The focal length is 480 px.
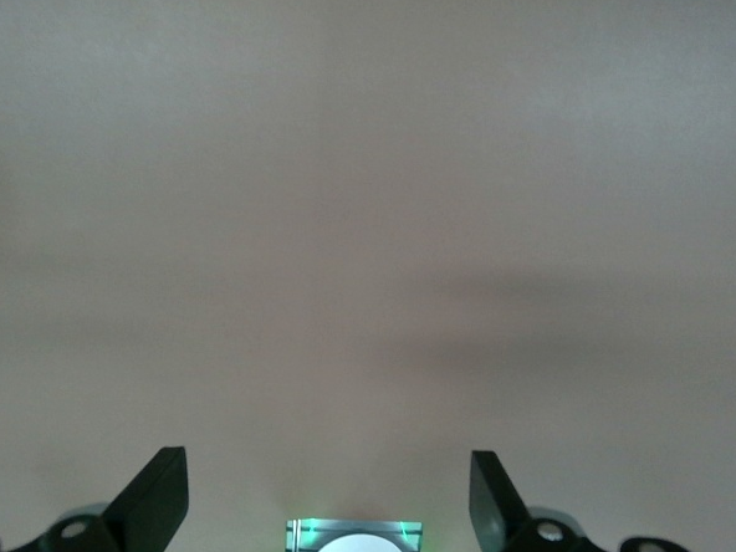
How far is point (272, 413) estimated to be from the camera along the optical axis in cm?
62.1

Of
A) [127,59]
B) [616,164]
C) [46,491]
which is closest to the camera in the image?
[127,59]

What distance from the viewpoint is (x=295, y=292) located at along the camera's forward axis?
581 mm

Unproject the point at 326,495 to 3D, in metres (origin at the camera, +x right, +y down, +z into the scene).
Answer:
(-0.058, 0.304, 0.658)

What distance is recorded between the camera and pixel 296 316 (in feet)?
1.931

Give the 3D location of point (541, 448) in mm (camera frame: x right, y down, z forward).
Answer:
(238, 237, 653)

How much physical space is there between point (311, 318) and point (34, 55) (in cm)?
40.8

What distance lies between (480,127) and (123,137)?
1.298 ft

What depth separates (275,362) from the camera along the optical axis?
0.603 m

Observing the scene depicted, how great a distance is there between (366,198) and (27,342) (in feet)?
1.473

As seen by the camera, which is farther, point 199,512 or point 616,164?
point 199,512

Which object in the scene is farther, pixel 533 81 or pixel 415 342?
pixel 415 342

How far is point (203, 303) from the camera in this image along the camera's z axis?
579mm

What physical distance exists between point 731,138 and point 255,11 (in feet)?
1.826

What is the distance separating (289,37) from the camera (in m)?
0.511

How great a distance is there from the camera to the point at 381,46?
20.39 inches

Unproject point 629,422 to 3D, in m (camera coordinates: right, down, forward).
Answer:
(0.358, 0.200, 0.649)

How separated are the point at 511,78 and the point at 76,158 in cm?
48.9

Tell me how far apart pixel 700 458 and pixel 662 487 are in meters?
0.068

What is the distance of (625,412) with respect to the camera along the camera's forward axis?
64.5 centimetres

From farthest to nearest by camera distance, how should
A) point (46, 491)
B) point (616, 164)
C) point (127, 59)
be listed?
1. point (46, 491)
2. point (616, 164)
3. point (127, 59)

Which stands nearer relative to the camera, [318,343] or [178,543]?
[318,343]

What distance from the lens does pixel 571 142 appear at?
0.553 meters
